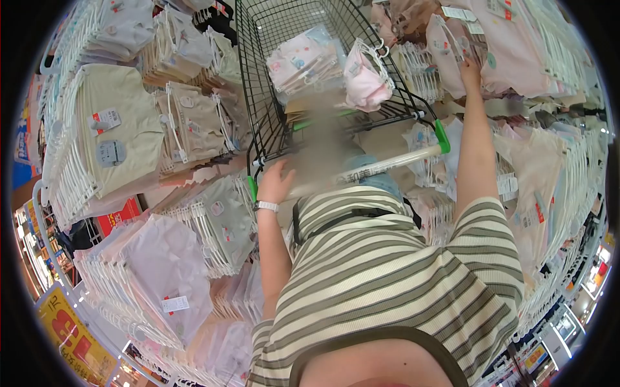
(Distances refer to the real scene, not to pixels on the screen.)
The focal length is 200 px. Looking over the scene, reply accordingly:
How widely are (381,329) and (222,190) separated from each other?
0.66 m

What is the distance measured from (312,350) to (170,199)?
2.460 ft

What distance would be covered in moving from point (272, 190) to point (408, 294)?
0.35 metres

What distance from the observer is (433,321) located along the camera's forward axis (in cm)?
12.7

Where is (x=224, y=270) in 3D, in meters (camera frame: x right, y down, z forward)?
(-0.319, 0.280, 0.586)

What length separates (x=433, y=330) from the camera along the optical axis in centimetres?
12.1

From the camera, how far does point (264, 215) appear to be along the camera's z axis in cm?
41.4

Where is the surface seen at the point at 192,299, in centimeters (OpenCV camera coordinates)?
(-33.0, 29.3, 38.7)

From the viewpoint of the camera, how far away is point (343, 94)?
66.7 cm

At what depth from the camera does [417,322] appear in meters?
0.14

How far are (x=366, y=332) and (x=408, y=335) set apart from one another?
0.04 metres

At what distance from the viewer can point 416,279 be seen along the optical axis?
0.569 ft

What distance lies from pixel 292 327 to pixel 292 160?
3.616 ft

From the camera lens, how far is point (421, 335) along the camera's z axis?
0.12m

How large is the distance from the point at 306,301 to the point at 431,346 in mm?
156

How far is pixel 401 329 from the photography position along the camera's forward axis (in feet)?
0.45

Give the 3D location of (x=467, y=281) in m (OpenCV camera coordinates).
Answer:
(0.146, 0.090, 0.137)

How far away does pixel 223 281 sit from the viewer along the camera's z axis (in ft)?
2.46
